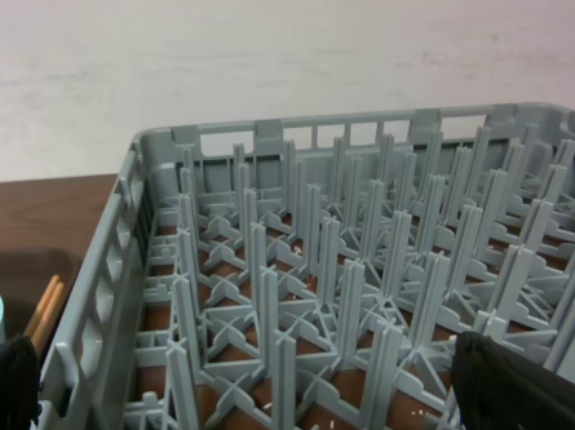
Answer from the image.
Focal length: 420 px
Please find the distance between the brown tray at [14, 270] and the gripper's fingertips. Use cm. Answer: It's 38.8cm.
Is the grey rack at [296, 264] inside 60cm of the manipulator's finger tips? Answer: Yes
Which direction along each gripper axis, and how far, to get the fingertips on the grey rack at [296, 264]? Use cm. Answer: Go 5.4cm to the right, 13.1cm down and 26.7cm forward.
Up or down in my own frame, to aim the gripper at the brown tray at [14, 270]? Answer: Move down.
